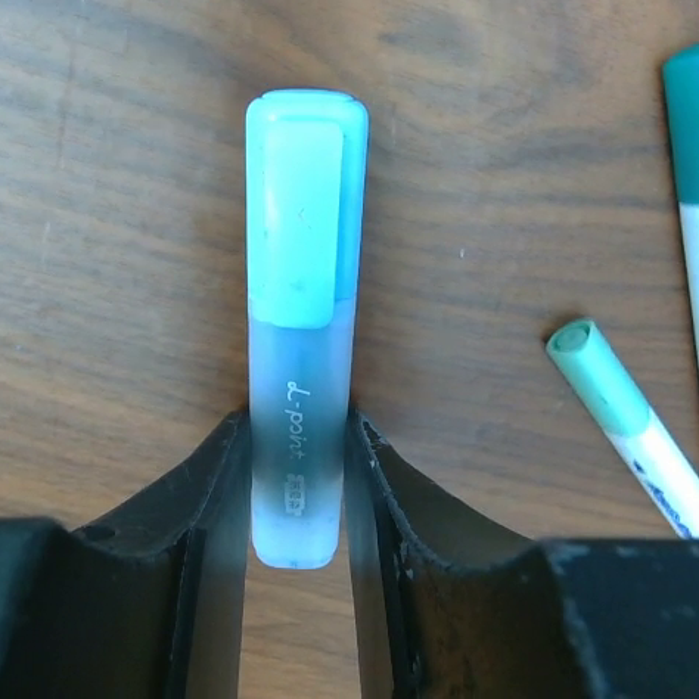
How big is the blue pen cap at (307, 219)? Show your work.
True span ≈ 4.6 cm
Opposite edges: (307, 90), (307, 328)
Span in pixels = 328 - 90 = 238 px
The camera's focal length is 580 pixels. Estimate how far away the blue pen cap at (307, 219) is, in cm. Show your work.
Depth = focal length * true span / span in pixels = 580 * 4.6 / 238 = 11.2 cm
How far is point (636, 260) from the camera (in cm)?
13.4
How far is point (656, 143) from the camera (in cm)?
12.3
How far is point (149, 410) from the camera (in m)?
0.150
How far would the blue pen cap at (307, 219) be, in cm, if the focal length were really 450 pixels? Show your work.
Depth = focal length * true span / span in pixels = 450 * 4.6 / 238 = 8.7 cm
